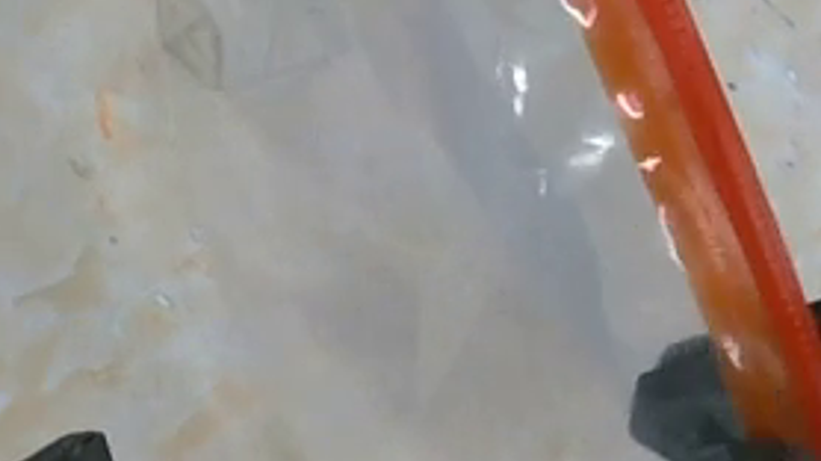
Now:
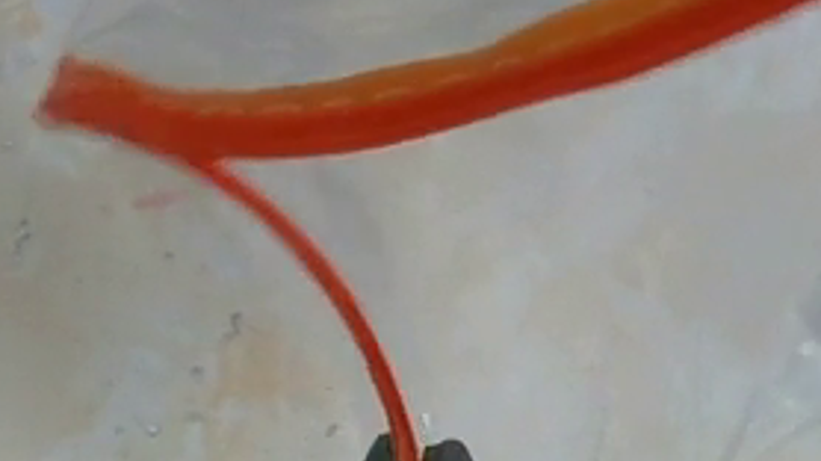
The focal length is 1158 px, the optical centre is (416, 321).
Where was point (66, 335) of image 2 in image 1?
out of view
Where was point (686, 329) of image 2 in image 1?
out of view
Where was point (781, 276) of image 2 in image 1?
out of view
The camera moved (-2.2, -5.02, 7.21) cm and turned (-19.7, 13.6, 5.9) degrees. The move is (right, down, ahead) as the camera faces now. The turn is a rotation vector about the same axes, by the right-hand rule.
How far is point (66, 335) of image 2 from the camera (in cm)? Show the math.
Same point in image 1: out of view, so can't triangulate
Depth by eye ≈ 26.0 cm
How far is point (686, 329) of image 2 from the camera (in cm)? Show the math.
Same point in image 1: out of view, so can't triangulate
Depth by eye ≈ 34.5 cm
